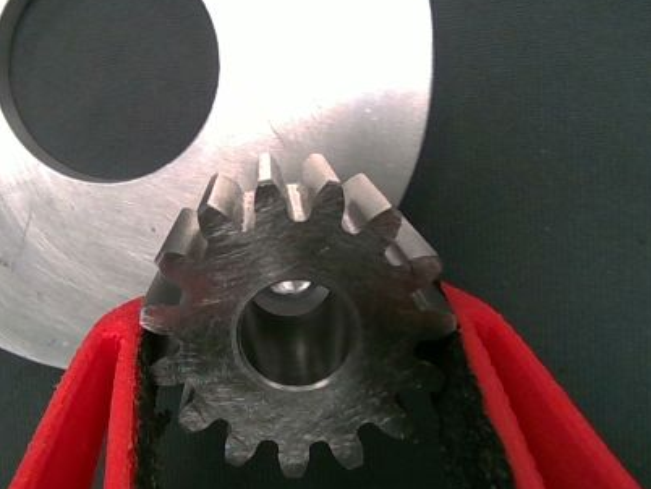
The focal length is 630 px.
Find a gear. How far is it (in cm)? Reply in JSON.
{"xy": [323, 264], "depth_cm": 7.8}
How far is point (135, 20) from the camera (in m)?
0.14
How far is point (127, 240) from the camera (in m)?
0.14
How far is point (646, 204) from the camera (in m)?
0.13
